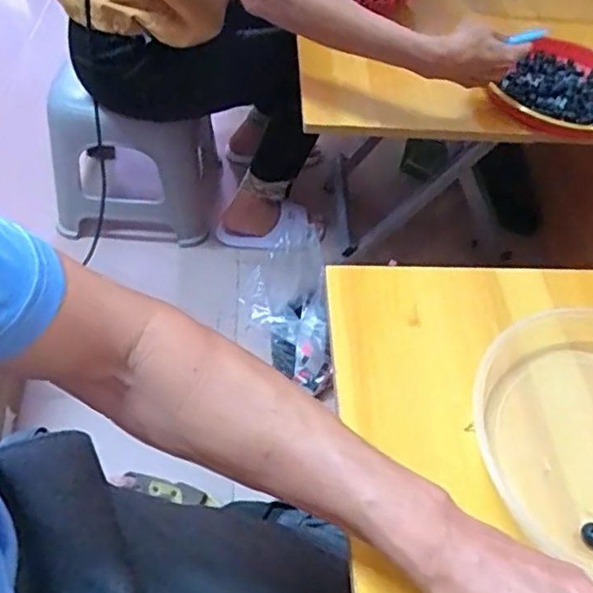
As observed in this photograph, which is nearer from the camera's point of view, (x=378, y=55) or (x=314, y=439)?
(x=314, y=439)

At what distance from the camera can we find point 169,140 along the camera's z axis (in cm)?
129.8

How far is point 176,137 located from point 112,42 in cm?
43.1

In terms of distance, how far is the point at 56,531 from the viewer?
0.462 m

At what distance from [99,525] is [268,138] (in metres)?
1.032

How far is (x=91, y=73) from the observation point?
93.8 cm

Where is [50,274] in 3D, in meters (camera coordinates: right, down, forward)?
(-0.134, -0.013, 0.329)

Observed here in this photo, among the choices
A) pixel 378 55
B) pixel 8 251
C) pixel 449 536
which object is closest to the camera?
pixel 8 251

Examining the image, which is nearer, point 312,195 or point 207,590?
point 207,590

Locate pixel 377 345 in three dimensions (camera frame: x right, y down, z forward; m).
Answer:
(0.072, 0.042, 0.531)

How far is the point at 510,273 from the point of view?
58.8 cm

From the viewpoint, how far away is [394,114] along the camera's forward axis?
2.448ft

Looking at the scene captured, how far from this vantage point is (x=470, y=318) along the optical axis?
544 millimetres

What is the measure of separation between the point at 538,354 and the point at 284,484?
28.0 centimetres

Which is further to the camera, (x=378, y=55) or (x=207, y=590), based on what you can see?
(x=378, y=55)

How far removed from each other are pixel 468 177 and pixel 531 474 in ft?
2.671

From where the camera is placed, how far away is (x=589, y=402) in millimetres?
508

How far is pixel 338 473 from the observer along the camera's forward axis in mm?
360

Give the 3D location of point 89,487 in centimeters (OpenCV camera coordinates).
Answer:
(-16.4, 15.0, 49.1)

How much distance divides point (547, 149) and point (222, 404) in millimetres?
914

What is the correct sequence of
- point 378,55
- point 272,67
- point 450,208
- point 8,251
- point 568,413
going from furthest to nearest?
1. point 450,208
2. point 272,67
3. point 378,55
4. point 568,413
5. point 8,251

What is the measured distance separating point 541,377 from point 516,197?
2.445 ft

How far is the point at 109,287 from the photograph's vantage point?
1.213ft
